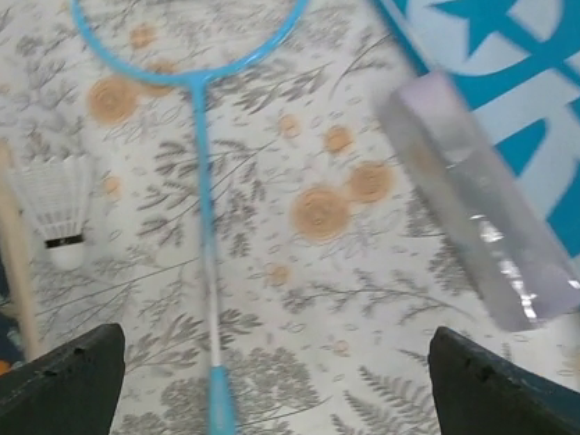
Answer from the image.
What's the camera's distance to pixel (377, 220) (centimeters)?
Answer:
About 37.9cm.
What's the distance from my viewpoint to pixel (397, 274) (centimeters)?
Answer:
About 37.0cm.
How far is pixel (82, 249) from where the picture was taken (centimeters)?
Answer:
About 38.5cm.
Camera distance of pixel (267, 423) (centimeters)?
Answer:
About 35.7cm.
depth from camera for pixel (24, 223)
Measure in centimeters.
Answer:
About 40.4cm.
